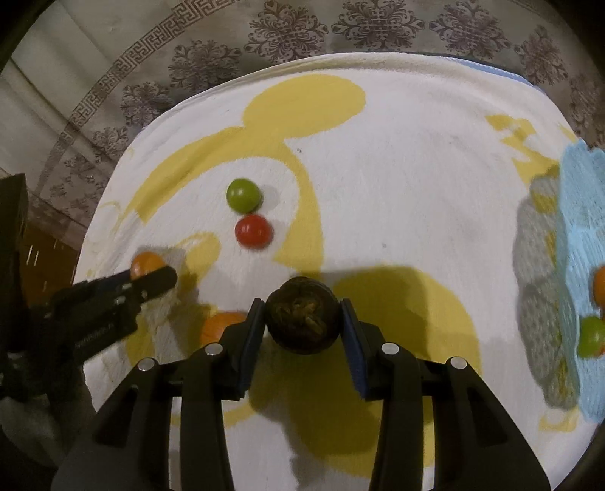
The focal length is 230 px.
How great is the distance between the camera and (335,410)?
0.414 feet

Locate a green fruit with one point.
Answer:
(592, 335)

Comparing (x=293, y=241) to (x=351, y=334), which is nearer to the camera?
(x=351, y=334)

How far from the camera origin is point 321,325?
0.101 m

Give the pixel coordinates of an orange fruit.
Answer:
[219,324]

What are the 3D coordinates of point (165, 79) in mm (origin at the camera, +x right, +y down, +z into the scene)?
(-281, -352, 329)

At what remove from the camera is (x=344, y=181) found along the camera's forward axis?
180 mm

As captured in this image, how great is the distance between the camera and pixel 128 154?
0.349 metres

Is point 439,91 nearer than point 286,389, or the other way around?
point 286,389

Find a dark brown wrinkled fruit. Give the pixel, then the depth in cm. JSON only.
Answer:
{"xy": [301, 314], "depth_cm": 10.2}

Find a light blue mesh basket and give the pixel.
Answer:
(582, 234)

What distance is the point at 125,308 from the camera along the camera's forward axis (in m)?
0.087

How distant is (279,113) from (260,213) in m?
0.132

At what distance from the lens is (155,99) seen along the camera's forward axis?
377 mm

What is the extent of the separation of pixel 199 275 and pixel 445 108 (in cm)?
28.9

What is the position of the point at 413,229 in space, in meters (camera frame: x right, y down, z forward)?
(0.080, -0.013, 0.150)

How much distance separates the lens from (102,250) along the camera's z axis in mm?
265

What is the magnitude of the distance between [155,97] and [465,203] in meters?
0.594

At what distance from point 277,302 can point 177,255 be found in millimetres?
154

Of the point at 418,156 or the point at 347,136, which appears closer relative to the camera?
the point at 418,156

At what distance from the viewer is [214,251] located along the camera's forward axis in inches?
7.82
